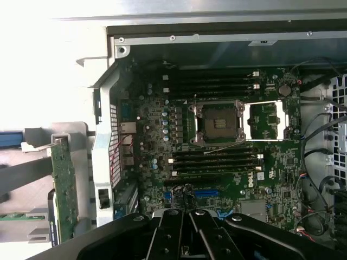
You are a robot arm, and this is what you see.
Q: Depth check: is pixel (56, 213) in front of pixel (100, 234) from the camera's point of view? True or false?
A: False.
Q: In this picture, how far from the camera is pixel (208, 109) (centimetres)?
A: About 35.9 centimetres.
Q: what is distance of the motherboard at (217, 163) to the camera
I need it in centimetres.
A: About 36.1 centimetres.
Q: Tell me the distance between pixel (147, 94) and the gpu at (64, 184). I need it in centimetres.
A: About 18.8 centimetres.
